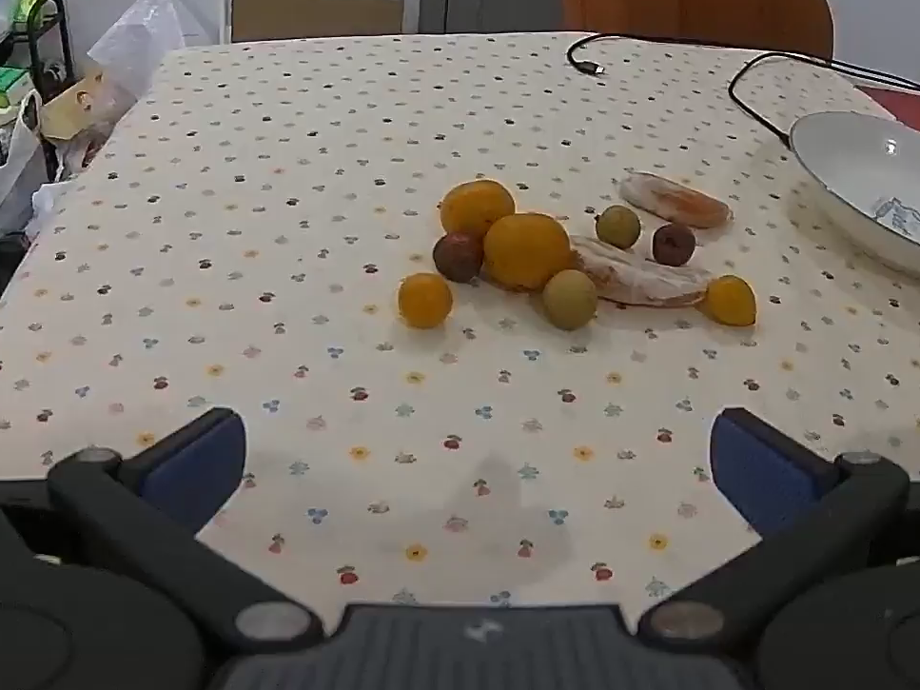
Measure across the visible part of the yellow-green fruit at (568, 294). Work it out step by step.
Actual size ≈ 2.7 cm
Endpoints: (560, 271), (579, 326)
Size in pixels = √((579 - 560)² + (326 - 271)²) = 58 px
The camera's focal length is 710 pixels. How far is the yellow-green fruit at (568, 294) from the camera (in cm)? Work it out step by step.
Distance = focal length · actual size / size in pixels = 710 · 2.7 / 58 = 33.1 cm
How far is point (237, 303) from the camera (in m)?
0.323
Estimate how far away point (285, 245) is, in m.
0.363
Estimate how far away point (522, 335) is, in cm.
32.2
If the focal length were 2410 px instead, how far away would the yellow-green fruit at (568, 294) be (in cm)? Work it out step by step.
Distance = focal length · actual size / size in pixels = 2410 · 2.7 / 58 = 112.2 cm
